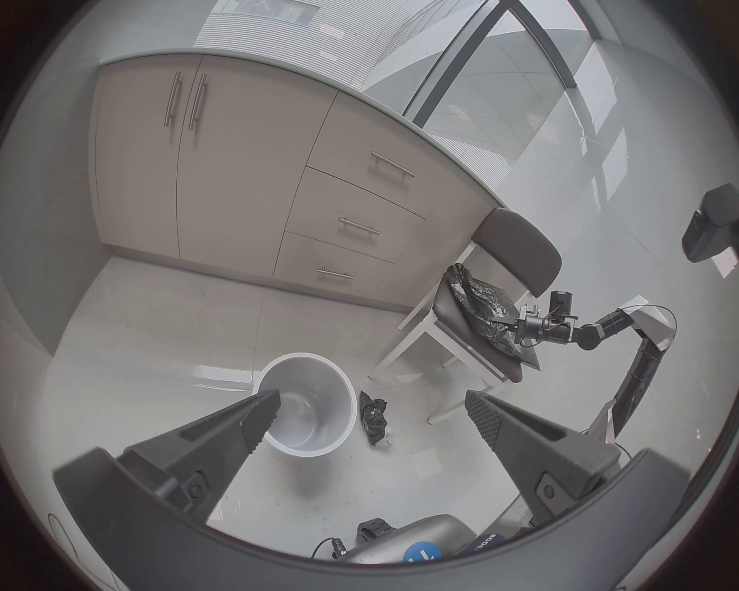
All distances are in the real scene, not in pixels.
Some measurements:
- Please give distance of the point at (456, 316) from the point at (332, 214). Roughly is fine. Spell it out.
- forty-nine centimetres
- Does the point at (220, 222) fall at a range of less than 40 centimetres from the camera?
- no
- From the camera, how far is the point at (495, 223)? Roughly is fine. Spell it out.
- sixty-six centimetres
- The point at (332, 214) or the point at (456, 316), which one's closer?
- the point at (456, 316)
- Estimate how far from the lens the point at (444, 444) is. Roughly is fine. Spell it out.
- seventy centimetres
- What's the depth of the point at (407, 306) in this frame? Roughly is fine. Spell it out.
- one hundred twelve centimetres
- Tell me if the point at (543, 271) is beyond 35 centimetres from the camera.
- yes
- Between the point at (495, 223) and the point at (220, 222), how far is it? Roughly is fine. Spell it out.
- ninety-seven centimetres
